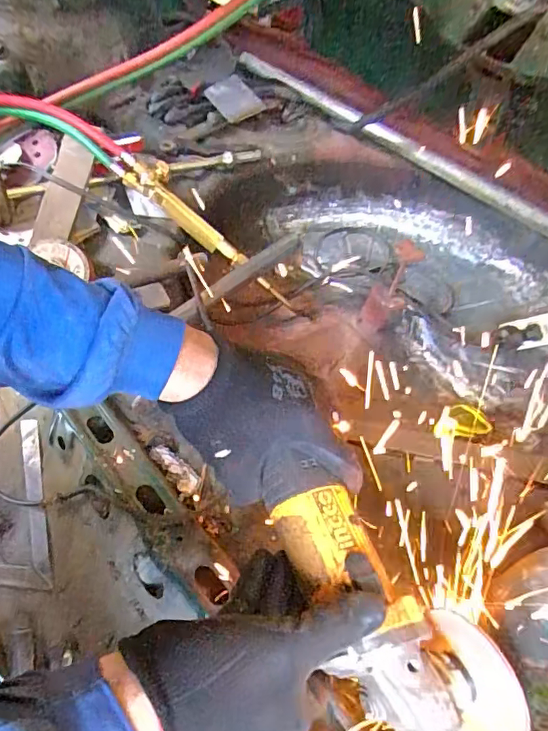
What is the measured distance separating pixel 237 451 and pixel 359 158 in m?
0.777

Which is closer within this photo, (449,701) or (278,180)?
(449,701)

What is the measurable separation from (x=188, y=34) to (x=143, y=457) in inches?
25.91

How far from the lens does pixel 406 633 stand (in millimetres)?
324

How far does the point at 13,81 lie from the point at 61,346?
26.77 inches

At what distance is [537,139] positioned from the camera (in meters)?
0.845

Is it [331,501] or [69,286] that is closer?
[69,286]

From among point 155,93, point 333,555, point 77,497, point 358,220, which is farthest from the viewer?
point 358,220

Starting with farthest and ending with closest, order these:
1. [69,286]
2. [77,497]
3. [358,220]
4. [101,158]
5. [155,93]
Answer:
[358,220] → [155,93] → [101,158] → [77,497] → [69,286]

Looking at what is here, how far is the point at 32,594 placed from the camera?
1.832ft

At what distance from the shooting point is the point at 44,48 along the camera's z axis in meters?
0.866

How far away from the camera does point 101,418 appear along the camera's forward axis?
522 mm

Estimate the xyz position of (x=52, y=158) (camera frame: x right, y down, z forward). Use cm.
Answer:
(-35.1, -31.4, 75.3)

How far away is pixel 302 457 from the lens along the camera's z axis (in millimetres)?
378

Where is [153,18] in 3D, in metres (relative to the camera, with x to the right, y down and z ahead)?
(-0.271, -0.707, 1.083)

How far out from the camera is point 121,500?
46.3 centimetres

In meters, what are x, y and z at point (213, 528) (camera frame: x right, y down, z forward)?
(-0.065, 0.160, 0.472)

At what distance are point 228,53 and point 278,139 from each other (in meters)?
0.230

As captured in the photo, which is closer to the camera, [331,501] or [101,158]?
[331,501]

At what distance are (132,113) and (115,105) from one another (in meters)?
0.035

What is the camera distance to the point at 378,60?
3.619 ft

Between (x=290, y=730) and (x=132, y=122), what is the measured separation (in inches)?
39.84

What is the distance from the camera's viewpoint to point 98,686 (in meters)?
0.249
